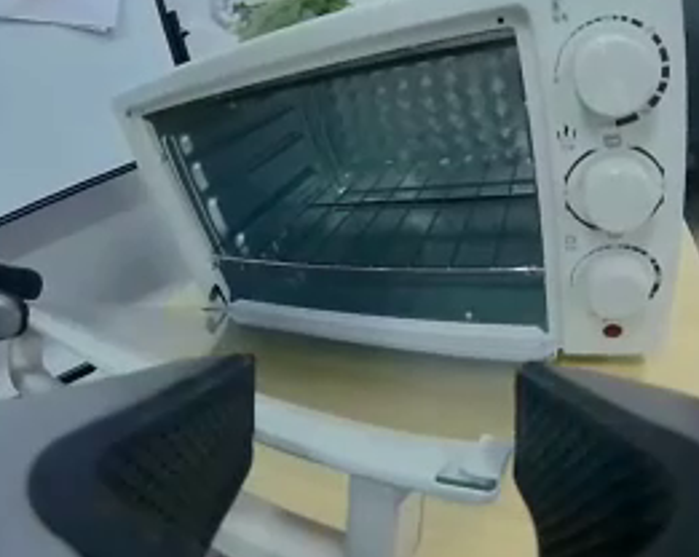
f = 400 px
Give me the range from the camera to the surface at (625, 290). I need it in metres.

0.208 metres

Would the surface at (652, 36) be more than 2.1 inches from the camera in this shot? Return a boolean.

True

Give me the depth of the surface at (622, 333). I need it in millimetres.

239 millimetres

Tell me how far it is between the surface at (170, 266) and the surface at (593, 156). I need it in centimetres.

134.6 centimetres

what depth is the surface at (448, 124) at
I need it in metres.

0.450 metres

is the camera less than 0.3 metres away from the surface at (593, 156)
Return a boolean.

True

